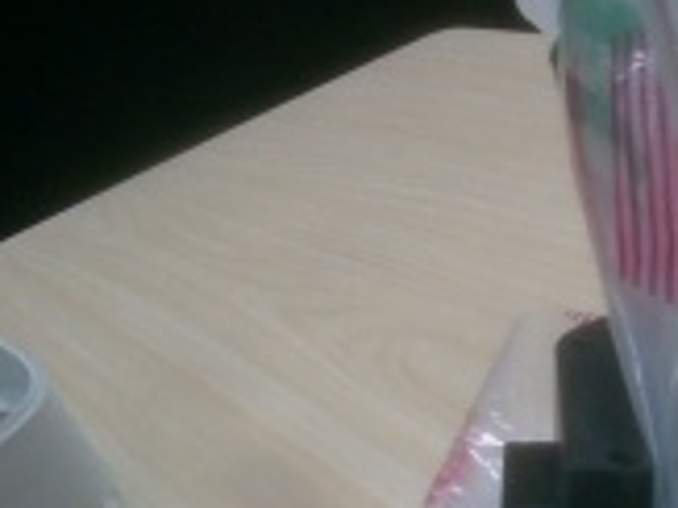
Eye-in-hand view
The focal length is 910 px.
### Let me know the depth of pixel x=409, y=156. I need it in cm.
approximately 58.3 cm

### Give the depth of pixel x=347, y=35 relative to the camera. I need it in cm.
approximately 118.7 cm

### Judging by depth only, is pixel x=630, y=281 nearer to the viewer than pixel x=197, y=6?
yes

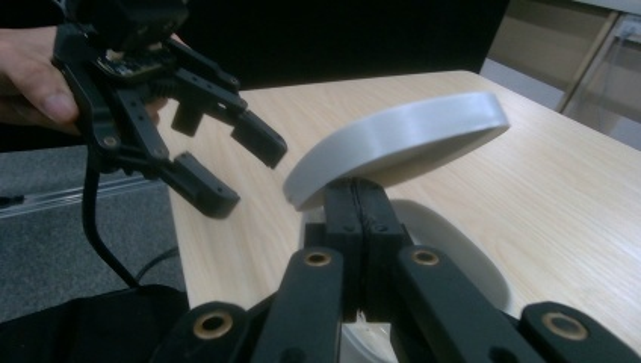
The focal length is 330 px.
### Let me know the depth of pixel x=38, y=322. I need it in cm.
approximately 30.0 cm

### Give the depth of pixel x=336, y=315 relative to the camera. I need it in cm.
approximately 5.4 cm

### Judging by depth only, is pixel x=528, y=263 nearer to the viewer than pixel x=43, y=274?
yes

